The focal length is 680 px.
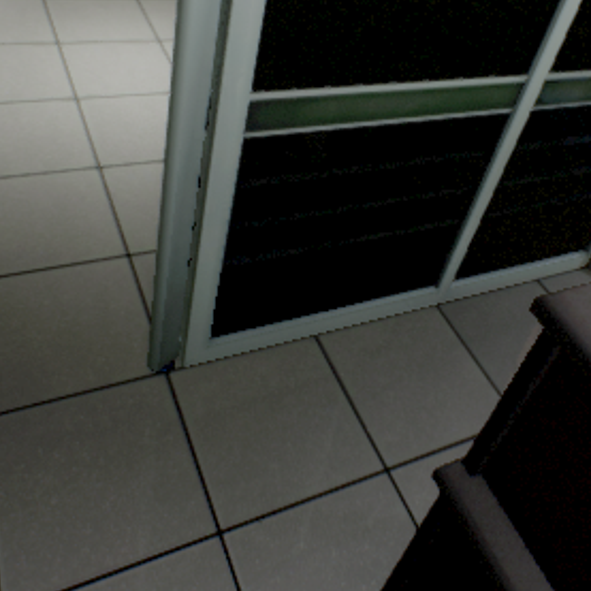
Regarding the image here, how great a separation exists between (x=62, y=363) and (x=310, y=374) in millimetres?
740

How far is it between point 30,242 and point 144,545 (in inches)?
43.6

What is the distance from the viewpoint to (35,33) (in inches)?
130

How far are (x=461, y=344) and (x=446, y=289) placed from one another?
20 centimetres

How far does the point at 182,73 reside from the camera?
138cm

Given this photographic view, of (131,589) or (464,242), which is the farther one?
(464,242)

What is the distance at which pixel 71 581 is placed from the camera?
68.7 inches

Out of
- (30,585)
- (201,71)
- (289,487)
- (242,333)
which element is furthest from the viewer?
(242,333)

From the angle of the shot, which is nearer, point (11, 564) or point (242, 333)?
point (11, 564)

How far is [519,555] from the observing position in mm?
1110

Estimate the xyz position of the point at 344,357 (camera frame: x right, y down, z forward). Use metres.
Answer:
(0.17, 0.18, 2.30)

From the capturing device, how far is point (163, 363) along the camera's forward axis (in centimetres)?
213

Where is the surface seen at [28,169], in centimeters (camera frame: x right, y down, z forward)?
(-102, -50, 263)

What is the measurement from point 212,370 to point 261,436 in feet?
0.86

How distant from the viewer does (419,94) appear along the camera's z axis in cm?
171

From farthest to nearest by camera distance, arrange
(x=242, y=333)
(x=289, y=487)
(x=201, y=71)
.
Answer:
1. (x=242, y=333)
2. (x=289, y=487)
3. (x=201, y=71)

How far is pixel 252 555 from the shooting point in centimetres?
185

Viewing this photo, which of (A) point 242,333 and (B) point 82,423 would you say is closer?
(B) point 82,423

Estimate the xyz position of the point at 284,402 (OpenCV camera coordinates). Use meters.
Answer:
(-0.03, 0.30, 2.15)

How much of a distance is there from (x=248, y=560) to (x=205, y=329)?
612 mm

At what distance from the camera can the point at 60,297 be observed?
7.42ft

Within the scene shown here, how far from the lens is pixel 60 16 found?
345cm

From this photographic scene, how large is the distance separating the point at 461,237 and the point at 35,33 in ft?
7.84
